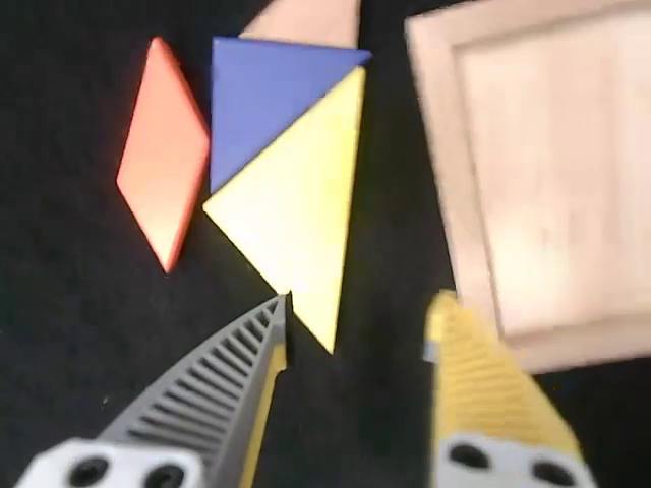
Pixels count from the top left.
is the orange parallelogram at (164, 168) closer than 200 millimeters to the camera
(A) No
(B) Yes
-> B
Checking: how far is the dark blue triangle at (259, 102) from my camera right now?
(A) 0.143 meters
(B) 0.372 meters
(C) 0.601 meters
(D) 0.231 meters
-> A
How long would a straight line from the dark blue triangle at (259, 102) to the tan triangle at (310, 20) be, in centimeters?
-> 2.8 centimeters
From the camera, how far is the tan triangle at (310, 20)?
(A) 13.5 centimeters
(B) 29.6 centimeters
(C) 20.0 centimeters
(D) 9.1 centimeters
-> A
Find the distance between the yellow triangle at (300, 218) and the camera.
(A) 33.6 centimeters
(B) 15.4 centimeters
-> B
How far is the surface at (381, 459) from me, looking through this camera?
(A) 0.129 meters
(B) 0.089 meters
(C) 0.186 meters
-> C
